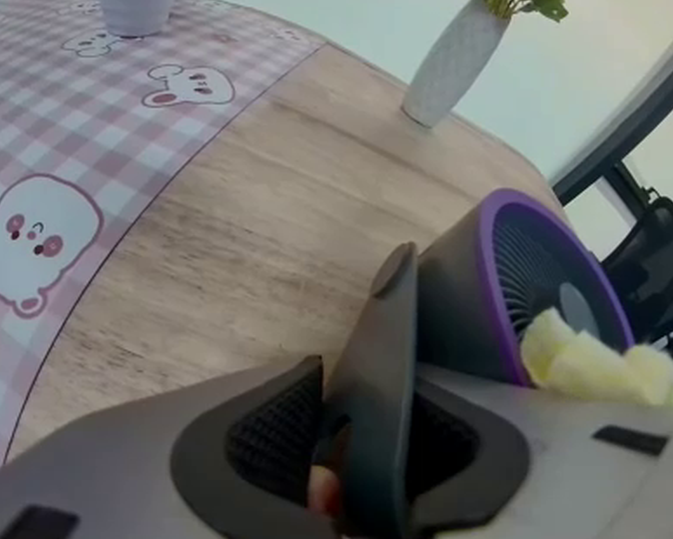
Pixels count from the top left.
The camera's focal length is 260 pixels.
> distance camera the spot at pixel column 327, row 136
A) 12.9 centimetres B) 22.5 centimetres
B
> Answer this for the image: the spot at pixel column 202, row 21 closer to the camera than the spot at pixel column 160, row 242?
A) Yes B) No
B
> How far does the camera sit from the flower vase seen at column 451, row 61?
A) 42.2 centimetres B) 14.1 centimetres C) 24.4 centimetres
C
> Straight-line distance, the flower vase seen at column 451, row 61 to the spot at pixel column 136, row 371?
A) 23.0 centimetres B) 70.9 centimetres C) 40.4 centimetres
C
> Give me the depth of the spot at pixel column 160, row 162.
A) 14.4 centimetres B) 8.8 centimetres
A
